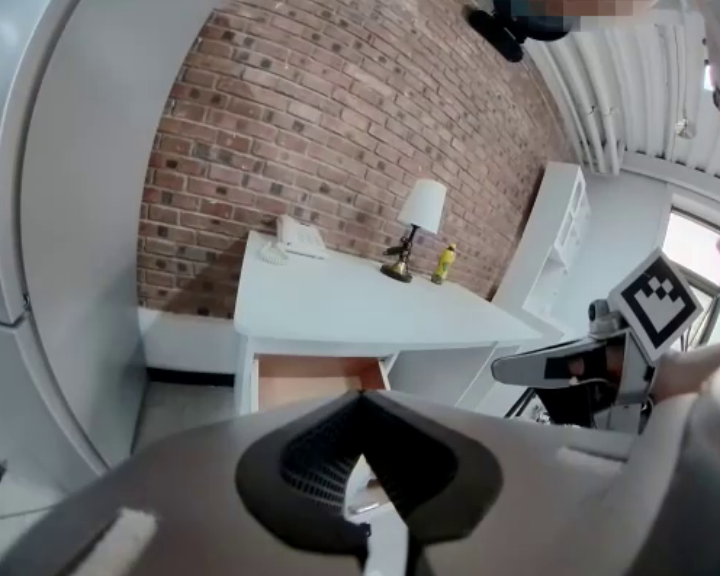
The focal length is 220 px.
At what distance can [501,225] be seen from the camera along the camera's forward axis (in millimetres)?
1404

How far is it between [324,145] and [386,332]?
2.349 ft

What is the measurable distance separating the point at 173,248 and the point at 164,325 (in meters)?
0.32

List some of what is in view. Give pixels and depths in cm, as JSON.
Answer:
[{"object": "drawer", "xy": [318, 382], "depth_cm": 50.5}]

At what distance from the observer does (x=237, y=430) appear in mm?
65

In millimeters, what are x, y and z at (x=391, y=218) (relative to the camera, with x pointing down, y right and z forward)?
(-324, 144, 979)

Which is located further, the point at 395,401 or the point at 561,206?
the point at 561,206

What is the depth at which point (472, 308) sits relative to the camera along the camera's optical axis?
0.85 meters

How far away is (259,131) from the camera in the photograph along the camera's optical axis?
0.60 m

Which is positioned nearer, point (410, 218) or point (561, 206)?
point (410, 218)

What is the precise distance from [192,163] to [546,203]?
2.16 meters

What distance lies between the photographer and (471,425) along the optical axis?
6.7 centimetres

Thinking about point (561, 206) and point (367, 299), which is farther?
point (561, 206)

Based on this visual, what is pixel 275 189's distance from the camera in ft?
2.34

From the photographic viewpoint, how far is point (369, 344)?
43.3cm

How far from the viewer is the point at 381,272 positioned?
0.85 m

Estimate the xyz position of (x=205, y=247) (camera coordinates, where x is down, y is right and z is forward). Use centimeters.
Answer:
(-14.5, -55.6, 68.7)

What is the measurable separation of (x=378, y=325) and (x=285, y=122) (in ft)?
2.42
